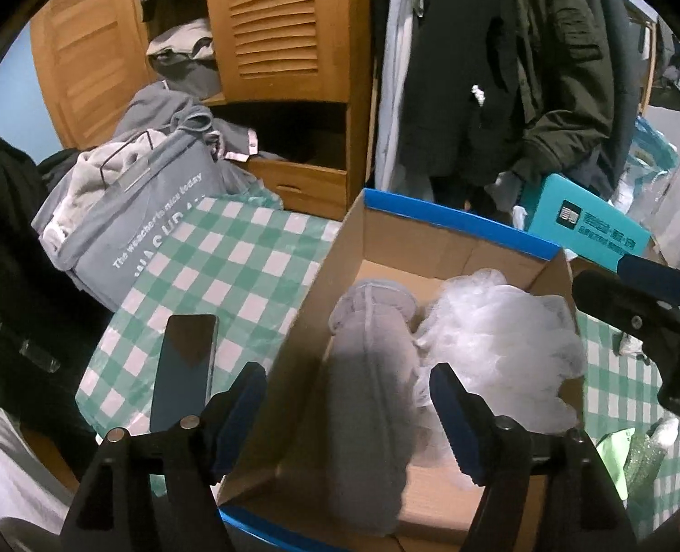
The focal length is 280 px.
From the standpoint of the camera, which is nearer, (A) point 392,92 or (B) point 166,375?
(B) point 166,375

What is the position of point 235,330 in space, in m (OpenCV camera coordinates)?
(-0.126, 0.064, 0.314)

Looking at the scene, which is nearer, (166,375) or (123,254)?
(166,375)

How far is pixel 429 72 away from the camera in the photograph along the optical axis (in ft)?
1.28

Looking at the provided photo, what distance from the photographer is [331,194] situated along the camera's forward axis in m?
0.80

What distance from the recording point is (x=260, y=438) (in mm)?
164

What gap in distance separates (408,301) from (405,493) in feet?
0.60

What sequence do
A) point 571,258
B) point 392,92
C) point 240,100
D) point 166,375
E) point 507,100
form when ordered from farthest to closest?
point 240,100
point 392,92
point 571,258
point 507,100
point 166,375

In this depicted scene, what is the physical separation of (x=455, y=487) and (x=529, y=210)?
19.82 inches

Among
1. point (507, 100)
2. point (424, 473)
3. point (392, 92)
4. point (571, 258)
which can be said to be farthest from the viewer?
point (392, 92)

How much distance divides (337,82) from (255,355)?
586mm

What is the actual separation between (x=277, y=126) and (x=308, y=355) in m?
0.92

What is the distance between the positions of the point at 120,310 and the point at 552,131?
0.78 metres

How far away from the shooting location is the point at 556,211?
40.7cm

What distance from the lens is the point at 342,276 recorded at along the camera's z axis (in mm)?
282

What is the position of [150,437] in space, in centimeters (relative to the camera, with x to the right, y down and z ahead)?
(-6.0, 5.0, 6.1)

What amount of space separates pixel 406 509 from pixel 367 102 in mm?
786

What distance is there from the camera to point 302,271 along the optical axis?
359 millimetres

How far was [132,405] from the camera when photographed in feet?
0.79

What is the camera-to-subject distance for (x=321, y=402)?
248 millimetres

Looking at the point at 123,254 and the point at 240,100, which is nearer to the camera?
the point at 123,254

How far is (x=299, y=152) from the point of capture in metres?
0.89

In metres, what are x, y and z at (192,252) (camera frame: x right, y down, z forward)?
(-0.221, -0.038, 0.378)
